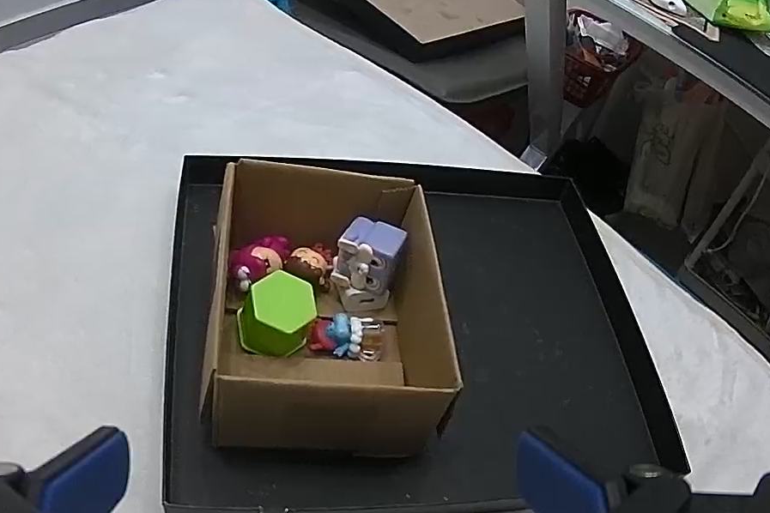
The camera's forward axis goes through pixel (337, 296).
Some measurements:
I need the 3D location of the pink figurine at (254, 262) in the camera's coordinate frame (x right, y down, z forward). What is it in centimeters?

(-5.1, -1.3, 47.6)

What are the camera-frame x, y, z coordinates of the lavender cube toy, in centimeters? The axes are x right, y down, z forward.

(3.7, -2.4, 46.9)

